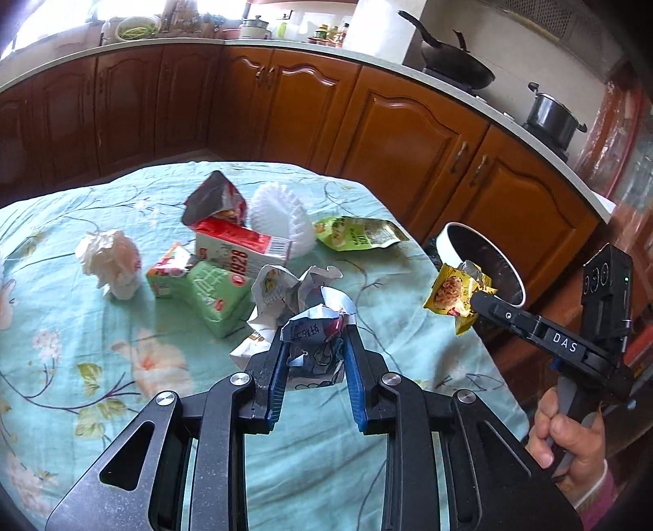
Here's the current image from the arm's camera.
Find which of the spot at column 471, row 114 and the spot at column 115, row 371 lies farther from the camera.
The spot at column 471, row 114
How far into the scene is the spot at column 289, row 77, counting from the camera? In m, please.
0.820 m
The spot at column 325, row 186 is how far from the camera? In m, please.
0.423 m
